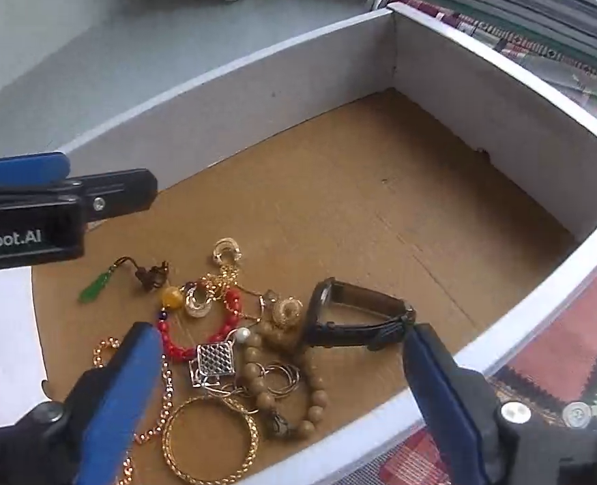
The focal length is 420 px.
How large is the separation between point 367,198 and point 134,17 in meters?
0.724

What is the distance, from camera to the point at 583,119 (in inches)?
9.83

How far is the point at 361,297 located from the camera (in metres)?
0.287

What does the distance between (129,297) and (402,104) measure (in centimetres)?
33.6

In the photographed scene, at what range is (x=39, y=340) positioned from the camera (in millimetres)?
317

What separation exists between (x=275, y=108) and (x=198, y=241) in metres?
0.152

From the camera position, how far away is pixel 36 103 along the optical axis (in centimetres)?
60.7

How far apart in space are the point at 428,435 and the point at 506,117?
25.9 cm

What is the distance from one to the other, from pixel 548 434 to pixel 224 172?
0.373m

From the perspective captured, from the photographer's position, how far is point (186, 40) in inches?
24.87

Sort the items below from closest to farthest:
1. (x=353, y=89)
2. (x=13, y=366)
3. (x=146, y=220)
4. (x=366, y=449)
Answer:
(x=366, y=449) → (x=13, y=366) → (x=146, y=220) → (x=353, y=89)

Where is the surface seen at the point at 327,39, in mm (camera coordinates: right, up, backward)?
(29, 191, -364)

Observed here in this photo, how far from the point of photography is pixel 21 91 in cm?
65.7

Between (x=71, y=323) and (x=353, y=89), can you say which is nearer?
(x=71, y=323)

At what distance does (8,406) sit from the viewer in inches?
8.73

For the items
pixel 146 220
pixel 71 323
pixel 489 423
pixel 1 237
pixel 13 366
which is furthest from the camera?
pixel 146 220

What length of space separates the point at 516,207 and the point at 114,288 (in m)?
0.358

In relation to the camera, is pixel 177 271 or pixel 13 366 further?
pixel 177 271

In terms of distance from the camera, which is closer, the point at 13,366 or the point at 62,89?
the point at 13,366

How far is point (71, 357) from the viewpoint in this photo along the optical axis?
0.304 metres

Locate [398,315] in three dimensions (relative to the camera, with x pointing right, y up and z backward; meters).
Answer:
(0.067, -0.049, -0.271)

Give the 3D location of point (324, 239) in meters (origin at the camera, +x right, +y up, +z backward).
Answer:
(0.021, 0.002, -0.342)

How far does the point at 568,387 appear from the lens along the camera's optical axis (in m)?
0.240
